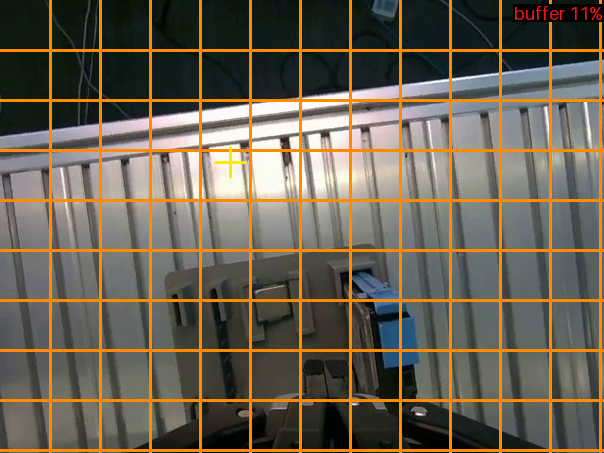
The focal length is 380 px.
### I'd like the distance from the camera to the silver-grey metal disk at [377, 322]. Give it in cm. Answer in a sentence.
The z-distance from the camera to the silver-grey metal disk at [377, 322] is 21 cm.

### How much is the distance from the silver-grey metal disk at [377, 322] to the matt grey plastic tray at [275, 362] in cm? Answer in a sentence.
The actual distance between the silver-grey metal disk at [377, 322] and the matt grey plastic tray at [275, 362] is close to 18 cm.

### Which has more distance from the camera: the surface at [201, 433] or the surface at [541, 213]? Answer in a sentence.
When the surface at [541, 213] and the surface at [201, 433] are compared by camera distance, the farther is the surface at [541, 213].

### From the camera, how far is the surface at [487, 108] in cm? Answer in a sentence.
Along the camera's viewing axis, the surface at [487, 108] is 37 cm out.

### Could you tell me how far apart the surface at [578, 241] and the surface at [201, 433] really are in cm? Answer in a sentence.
The surface at [201, 433] lies at a distance from the surface at [578, 241] of about 41 cm.

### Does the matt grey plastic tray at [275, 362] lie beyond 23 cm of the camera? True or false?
True.

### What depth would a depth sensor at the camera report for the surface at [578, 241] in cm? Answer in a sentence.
From the lens, the surface at [578, 241] is about 37 cm away.

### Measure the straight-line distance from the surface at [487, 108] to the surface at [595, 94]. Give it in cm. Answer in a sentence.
The direct distance between the surface at [487, 108] and the surface at [595, 94] works out to 11 cm.

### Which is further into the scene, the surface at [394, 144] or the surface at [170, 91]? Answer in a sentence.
Between the surface at [394, 144] and the surface at [170, 91], the object deeper in the scene is the surface at [170, 91].

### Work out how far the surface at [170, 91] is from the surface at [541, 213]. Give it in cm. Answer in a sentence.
The straight-line distance between the surface at [170, 91] and the surface at [541, 213] is 116 cm.

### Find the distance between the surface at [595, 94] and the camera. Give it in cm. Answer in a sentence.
The estimated depth of the surface at [595, 94] from the camera is 37 cm.

